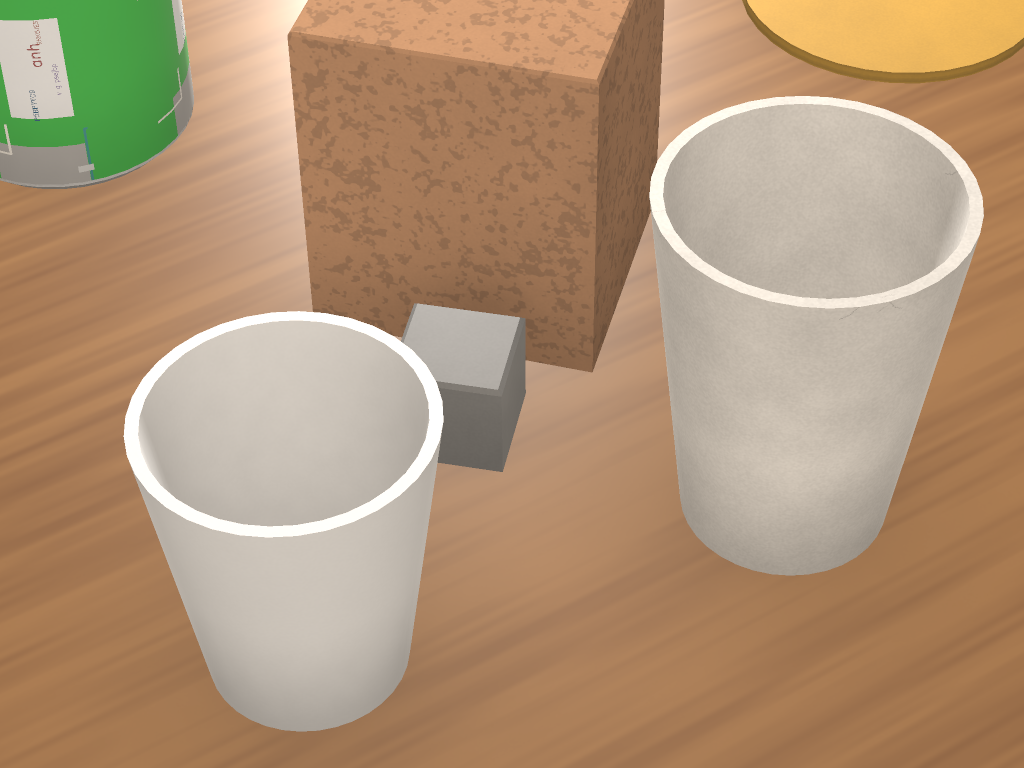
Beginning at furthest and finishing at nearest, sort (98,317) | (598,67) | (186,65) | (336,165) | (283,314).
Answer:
(186,65) → (98,317) → (336,165) → (598,67) → (283,314)

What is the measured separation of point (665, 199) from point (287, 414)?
0.323 feet

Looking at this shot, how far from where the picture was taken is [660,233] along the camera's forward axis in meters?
0.49

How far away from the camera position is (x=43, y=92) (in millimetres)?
630

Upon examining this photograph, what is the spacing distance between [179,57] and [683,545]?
21.6cm

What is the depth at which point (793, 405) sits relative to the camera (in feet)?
1.65

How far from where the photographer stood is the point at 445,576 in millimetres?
552

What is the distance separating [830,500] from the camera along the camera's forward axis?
0.53m

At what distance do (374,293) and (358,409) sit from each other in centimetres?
9.4

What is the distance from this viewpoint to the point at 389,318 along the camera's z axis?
23.95 inches

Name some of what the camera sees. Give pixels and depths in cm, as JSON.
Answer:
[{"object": "box", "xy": [477, 159], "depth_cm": 56.2}]

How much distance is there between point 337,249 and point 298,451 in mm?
87

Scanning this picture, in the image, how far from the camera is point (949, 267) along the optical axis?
48.5 cm

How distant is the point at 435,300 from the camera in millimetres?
599

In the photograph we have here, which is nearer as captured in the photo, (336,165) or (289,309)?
(336,165)

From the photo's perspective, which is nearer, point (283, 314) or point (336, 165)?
point (283, 314)

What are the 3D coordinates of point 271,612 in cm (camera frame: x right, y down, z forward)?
(-5.1, 4.8, 48.1)

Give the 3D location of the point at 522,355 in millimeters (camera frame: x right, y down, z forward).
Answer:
(3, -7, 581)
